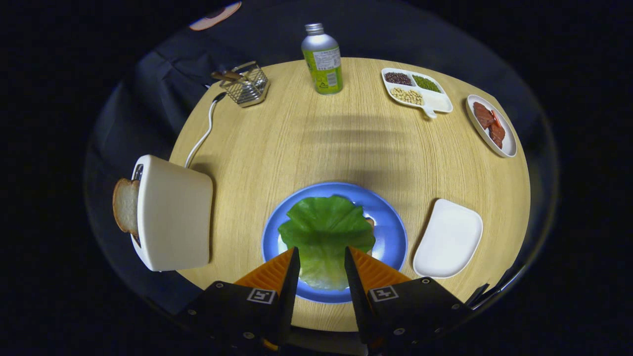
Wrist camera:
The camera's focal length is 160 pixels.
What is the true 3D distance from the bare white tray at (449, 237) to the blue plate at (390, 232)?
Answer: 4.8 in
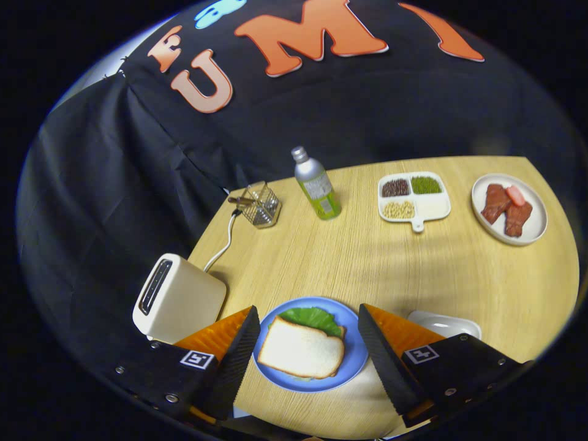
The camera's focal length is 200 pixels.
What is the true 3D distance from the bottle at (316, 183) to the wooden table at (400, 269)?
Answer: 9.6 in
